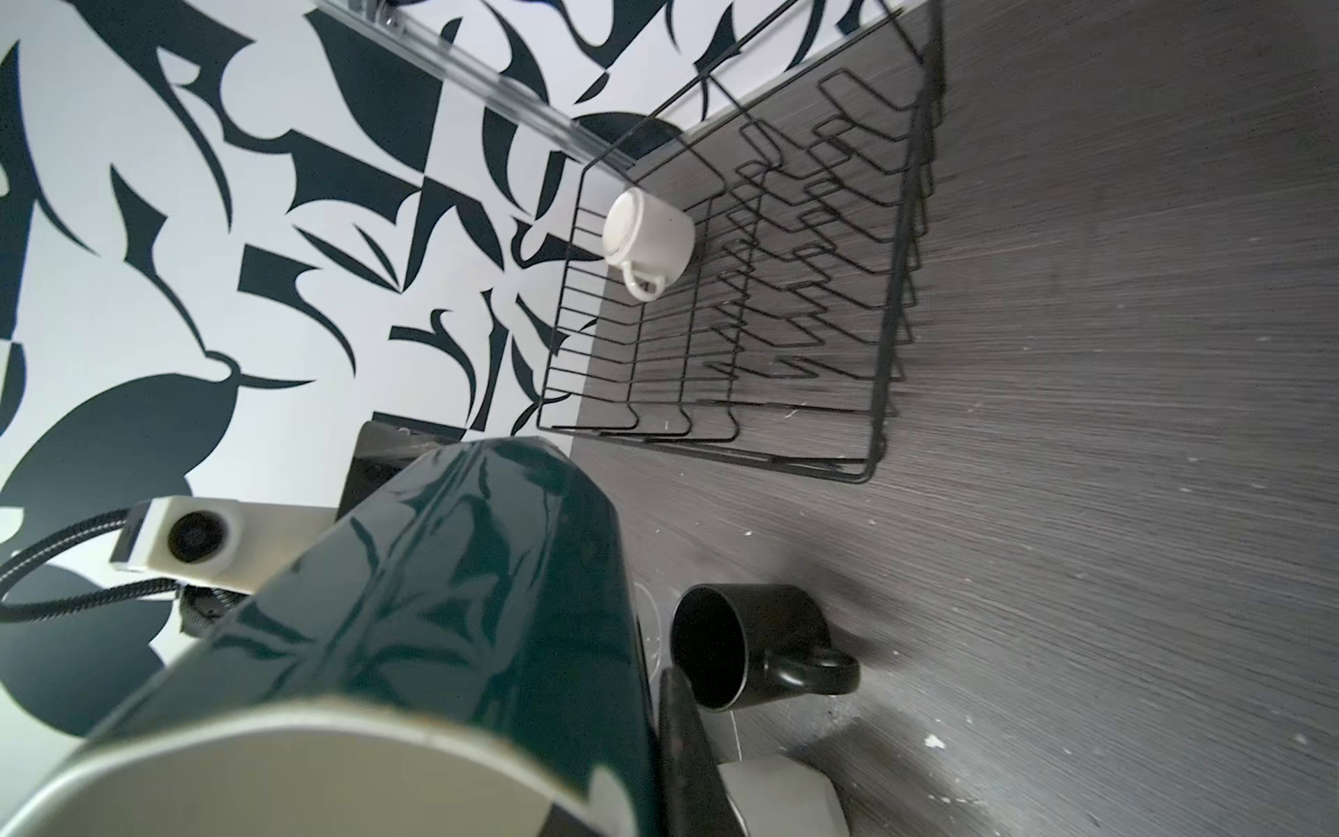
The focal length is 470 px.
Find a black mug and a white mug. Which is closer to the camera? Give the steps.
Black mug: at (750, 640), depth ≈ 31.3 cm
White mug: at (648, 236), depth ≈ 51.6 cm
Depths: 31.3 < 51.6
Closer to the camera: black mug
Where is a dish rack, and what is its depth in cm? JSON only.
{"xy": [746, 370], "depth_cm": 45.9}
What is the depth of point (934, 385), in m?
0.334
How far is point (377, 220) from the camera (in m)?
0.639
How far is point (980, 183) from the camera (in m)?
0.333
